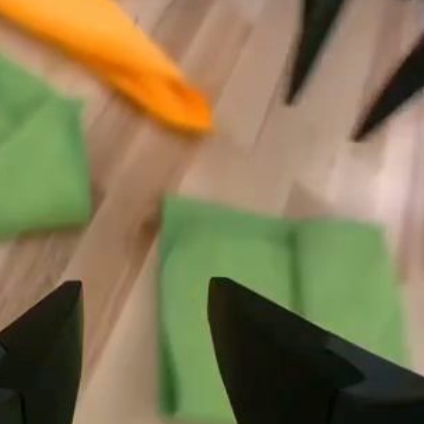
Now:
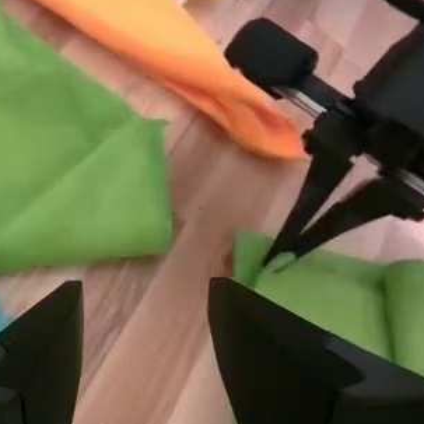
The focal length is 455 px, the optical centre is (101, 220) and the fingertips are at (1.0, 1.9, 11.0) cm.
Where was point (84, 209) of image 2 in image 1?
[9, 187]
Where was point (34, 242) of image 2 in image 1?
out of view
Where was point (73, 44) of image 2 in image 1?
out of view
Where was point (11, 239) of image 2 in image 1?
out of view
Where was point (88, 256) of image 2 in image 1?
[16, 231]
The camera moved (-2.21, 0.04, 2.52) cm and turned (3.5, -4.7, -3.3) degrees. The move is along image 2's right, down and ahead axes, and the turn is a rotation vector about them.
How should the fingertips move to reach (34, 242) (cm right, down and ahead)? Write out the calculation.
Match in image 1: out of view, so can't triangulate
Depth by eye ~ 22.5 cm
Right of the camera = (x - centre x) * depth / focal length = (34 - 101) * 22.5 / 455 = -3.3 cm
Down from the camera = (y - centre y) * depth / focal length = (242 - 220) * 22.5 / 455 = 1.1 cm
Offset = (right, down, depth) - fingertips = (-3.3, 1.1, 22.5) - (1.0, 1.9, 11.0) = (-4.3, -0.8, 11.5) cm
Between the fingers? no
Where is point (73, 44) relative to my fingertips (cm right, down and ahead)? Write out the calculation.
Match in image 1: out of view, so can't triangulate
Depth by eye ~ 30.5 cm
Right of the camera = (x - centre x) * depth / focal length = (73 - 101) * 30.5 / 455 = -1.9 cm
Down from the camera = (y - centre y) * depth / focal length = (44 - 220) * 30.5 / 455 = -11.8 cm
Offset = (right, down, depth) - fingertips = (-1.9, -11.8, 30.5) - (1.0, 1.9, 11.0) = (-2.9, -13.7, 19.5) cm
Between the fingers? no
